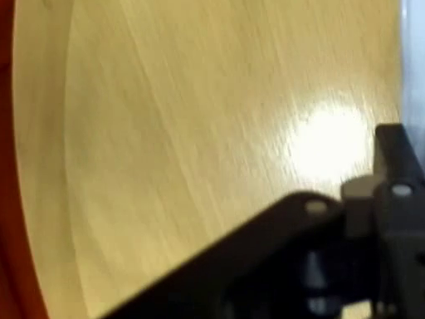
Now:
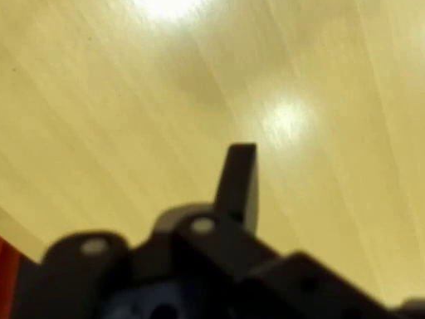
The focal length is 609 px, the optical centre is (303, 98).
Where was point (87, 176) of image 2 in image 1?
out of view
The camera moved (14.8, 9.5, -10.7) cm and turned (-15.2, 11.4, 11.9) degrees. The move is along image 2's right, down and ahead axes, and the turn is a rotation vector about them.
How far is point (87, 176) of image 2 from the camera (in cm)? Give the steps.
Same point in image 1: out of view, so can't triangulate
Depth by eye ≈ 65.6 cm
